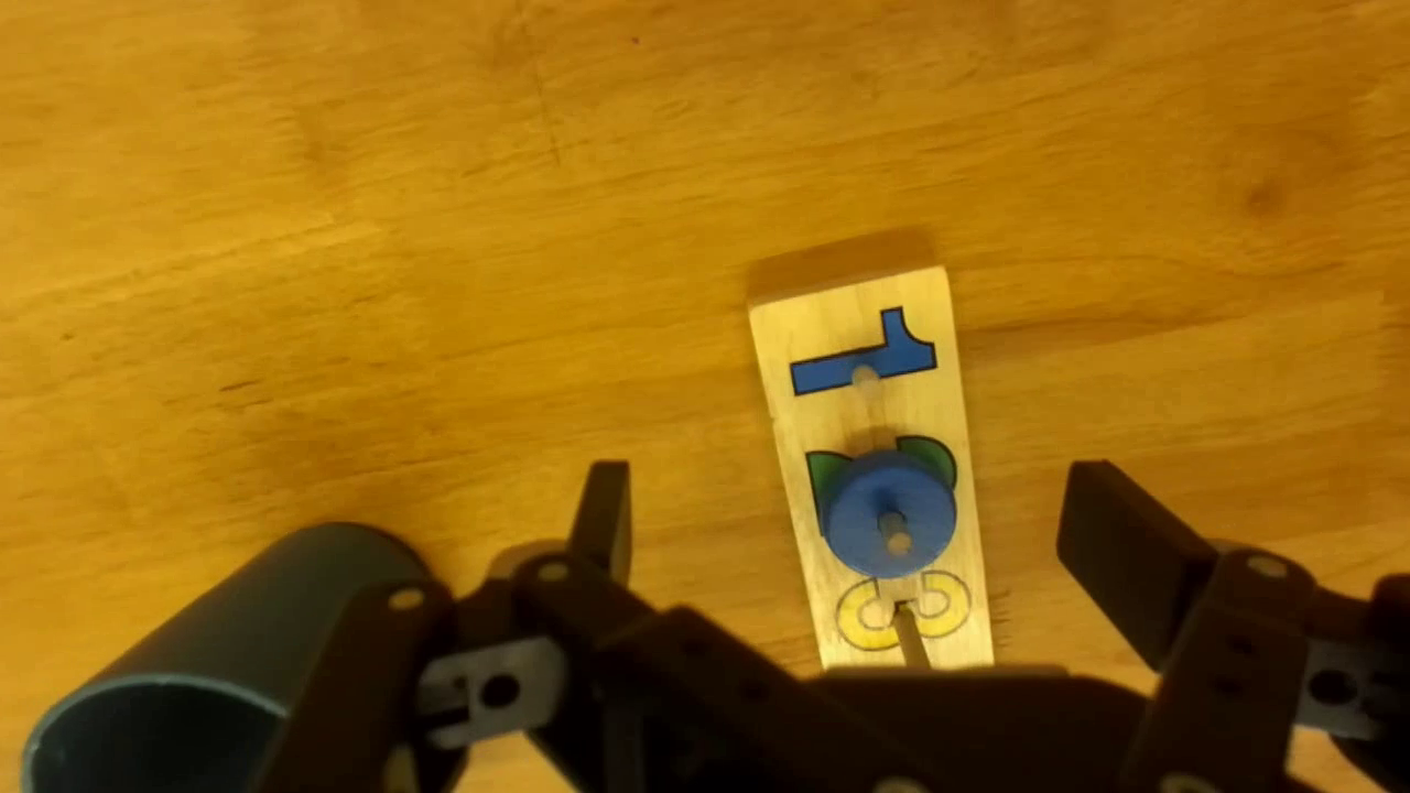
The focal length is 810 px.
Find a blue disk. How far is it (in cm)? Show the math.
Position in the image: (888, 486)
Edge pixels: (838, 477), (938, 557)
Size in pixels = √((938 - 838)² + (557 - 477)²) = 128 px
True size ≈ 3.7 cm
Distance = focal length · true size / size in pixels = 810 · 3.7 / 128 = 23.4 cm
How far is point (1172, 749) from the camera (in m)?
0.073
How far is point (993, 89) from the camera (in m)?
0.201
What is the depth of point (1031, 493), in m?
0.242
